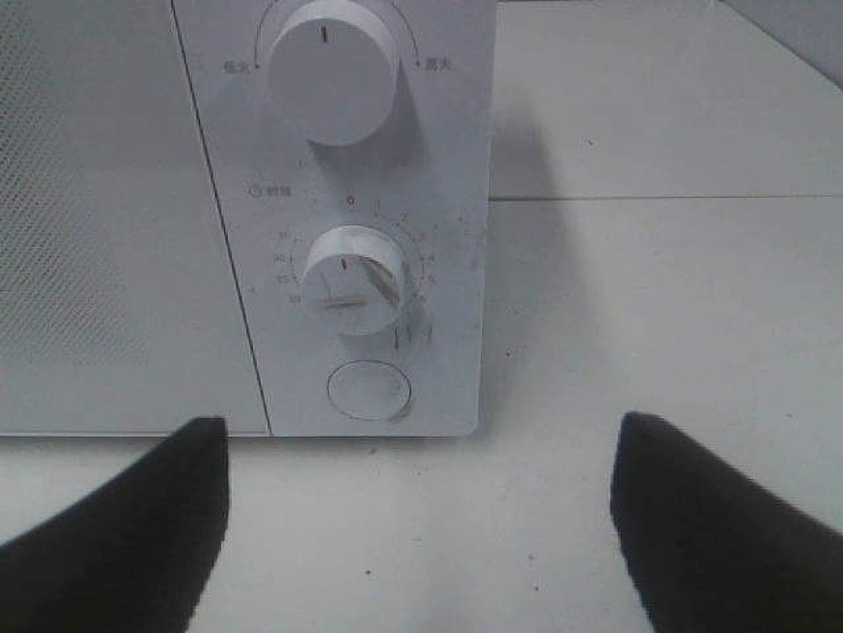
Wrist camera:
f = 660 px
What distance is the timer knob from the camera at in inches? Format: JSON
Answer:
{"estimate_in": 8.8}
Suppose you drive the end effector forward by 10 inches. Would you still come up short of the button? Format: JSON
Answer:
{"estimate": false}
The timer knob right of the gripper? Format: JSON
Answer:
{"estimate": false}
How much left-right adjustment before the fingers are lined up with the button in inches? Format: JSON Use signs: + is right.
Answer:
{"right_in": -0.8}
